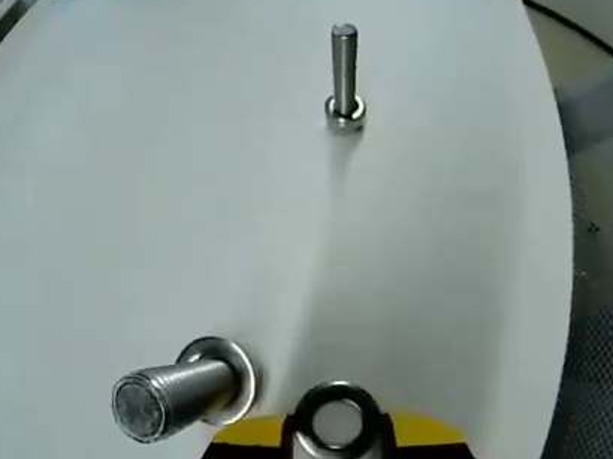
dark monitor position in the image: not in view
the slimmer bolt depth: 4.7 inches
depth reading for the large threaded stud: 2.6 inches
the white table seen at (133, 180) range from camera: 6.5 inches
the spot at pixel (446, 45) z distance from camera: 7.0 inches
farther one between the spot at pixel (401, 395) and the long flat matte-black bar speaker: long flat matte-black bar speaker not found
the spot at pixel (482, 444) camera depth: 4.1 inches
